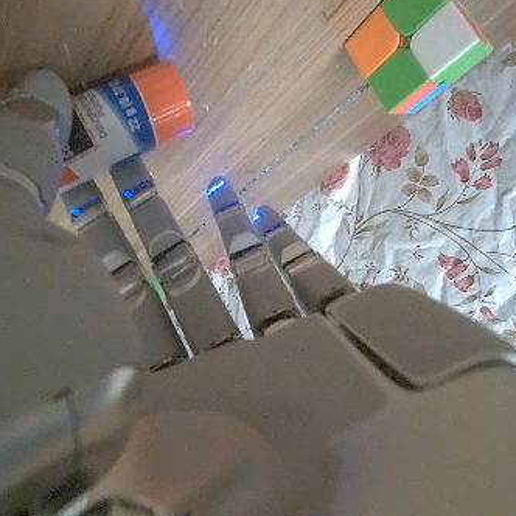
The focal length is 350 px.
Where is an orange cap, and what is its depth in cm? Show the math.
Pixel: (157, 80)
Endpoints: (148, 108), (187, 93)
Apparent size = √((187 - 148)² + (108 - 93)²) = 42 px
Real size ≈ 1.6 cm
Depth = focal length × real size / apparent size = 350 × 1.6 / 42 = 13.3 cm
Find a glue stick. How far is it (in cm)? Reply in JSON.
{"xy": [134, 114], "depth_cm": 12.7}
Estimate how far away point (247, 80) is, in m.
0.189
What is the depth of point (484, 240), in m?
0.459
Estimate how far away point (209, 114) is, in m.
0.199
